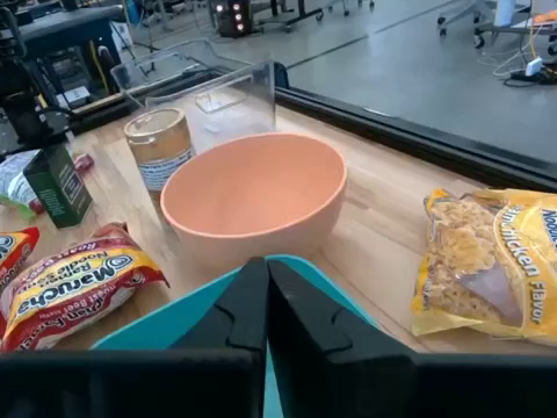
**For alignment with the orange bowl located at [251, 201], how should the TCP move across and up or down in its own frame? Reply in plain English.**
The in-plane displacement from the gripper axis to the orange bowl located at [251, 201] amounts to 0.3in right and 2.6in down.

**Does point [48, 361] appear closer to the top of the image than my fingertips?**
No.

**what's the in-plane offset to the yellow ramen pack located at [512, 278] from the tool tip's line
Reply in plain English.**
To face the yellow ramen pack located at [512, 278] head-on, the hand should translate 6.0in right and 2.3in down.

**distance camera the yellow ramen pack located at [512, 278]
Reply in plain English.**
The z-distance from the camera to the yellow ramen pack located at [512, 278] is 8.6in.

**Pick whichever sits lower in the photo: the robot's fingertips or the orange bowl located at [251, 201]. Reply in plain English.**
In the photo, the robot's fingertips appear lower than the orange bowl located at [251, 201].

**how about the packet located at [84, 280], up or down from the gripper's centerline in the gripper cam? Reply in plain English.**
From the wrist cam's viewpoint, getting the tool on the packet located at [84, 280] means going down.

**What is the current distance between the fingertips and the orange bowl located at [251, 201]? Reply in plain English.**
Straight-line range from the fingertips to the orange bowl: 10.3in.

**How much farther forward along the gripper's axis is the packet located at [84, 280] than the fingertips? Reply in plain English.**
The along-axis distance from the fingertips to the packet located at [84, 280] works out to 5.7in.

